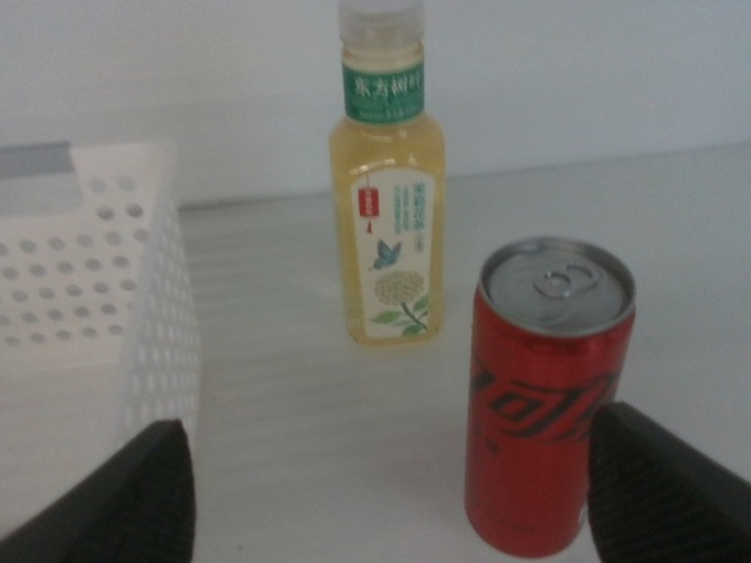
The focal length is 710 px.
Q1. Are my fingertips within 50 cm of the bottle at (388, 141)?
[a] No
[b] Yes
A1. b

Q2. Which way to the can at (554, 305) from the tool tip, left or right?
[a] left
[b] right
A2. b

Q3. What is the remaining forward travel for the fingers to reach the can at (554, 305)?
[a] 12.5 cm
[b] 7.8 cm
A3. a

